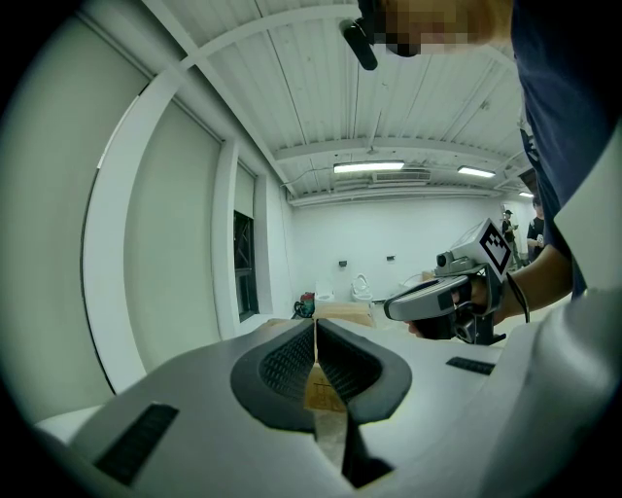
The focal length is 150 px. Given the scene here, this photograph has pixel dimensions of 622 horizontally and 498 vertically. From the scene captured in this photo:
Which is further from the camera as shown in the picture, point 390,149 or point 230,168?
point 390,149

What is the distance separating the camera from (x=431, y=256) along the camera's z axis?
2.940 meters

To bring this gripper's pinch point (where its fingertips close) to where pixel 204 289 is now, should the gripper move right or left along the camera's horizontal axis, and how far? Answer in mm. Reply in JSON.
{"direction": "left", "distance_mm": 929}

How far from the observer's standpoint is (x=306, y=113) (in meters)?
1.352

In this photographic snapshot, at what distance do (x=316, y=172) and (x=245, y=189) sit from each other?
1.434m

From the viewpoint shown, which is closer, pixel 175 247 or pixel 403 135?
pixel 175 247

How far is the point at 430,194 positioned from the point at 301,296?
3.995m

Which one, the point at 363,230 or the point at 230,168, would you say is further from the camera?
the point at 363,230

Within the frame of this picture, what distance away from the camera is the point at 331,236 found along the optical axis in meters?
3.314

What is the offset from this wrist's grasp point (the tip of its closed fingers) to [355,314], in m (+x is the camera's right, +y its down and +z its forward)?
(0.382, 0.537, 1.111)

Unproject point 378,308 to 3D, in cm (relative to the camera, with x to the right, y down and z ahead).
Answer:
(141.5, 127.0, 282.1)

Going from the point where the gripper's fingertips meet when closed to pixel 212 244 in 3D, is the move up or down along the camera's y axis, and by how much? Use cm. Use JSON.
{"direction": "up", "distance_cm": 9.4}

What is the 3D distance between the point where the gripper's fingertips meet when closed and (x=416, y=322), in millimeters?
144

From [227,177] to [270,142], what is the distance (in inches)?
39.08

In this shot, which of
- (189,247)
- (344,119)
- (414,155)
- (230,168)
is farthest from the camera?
(414,155)

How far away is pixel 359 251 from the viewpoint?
3.212 meters

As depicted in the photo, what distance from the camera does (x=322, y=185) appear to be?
3.150 m

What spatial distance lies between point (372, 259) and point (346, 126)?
2598 mm

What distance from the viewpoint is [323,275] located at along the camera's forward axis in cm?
328.2

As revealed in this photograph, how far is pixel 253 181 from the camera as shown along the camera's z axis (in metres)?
2.025

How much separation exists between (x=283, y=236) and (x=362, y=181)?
2.038 meters

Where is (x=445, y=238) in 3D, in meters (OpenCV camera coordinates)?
(3.340, -0.255, 2.903)

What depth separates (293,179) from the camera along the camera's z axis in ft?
8.950

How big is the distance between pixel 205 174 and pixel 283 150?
49.22 inches

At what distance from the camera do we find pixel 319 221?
11.074 ft

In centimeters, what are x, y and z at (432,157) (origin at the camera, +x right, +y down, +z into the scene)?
(230.1, -174.8, 203.1)

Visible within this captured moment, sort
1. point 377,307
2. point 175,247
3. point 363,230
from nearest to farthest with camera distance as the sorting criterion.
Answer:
point 175,247
point 377,307
point 363,230
